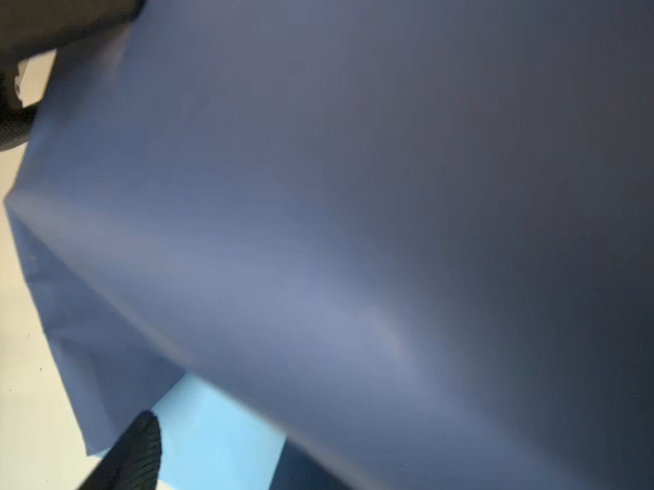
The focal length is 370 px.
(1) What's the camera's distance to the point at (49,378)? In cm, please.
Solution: 21.2 centimetres
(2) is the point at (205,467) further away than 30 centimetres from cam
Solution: No
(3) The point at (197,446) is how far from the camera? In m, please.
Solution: 0.136 metres
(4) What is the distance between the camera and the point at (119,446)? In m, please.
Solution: 0.069 metres
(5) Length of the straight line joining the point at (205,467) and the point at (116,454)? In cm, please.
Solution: 7.6 centimetres
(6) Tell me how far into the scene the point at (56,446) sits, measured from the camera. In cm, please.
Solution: 19.1 centimetres
